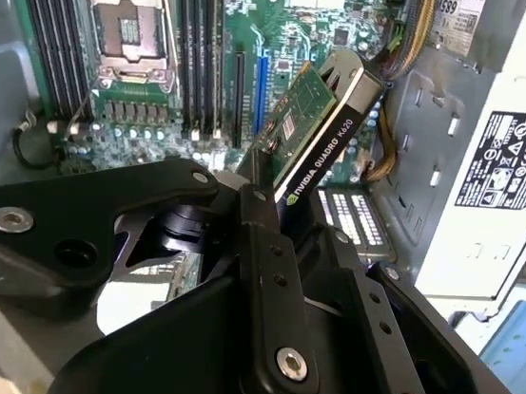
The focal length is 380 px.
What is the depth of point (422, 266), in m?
0.27
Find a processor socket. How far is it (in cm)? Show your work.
Location: (126, 14)
Edge pixels: (87, 32), (172, 27)
Size in pixels = sqrt((172 - 87)**2 + (32 - 27)**2) = 85 px
Actual size ~ 7.4 cm
Depth = focal length * actual size / size in pixels = 380 * 7.4 / 85 = 33.1 cm
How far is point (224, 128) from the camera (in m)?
0.37
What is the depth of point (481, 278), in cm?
27.7
